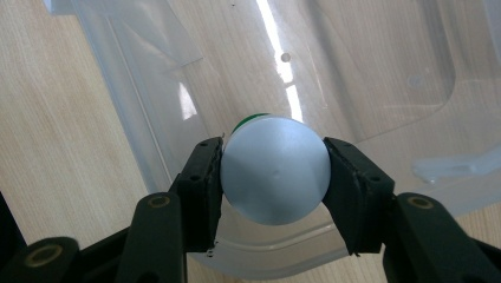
the round white-capped container, width
(in millimetres) Leave out the unit.
Answer:
37
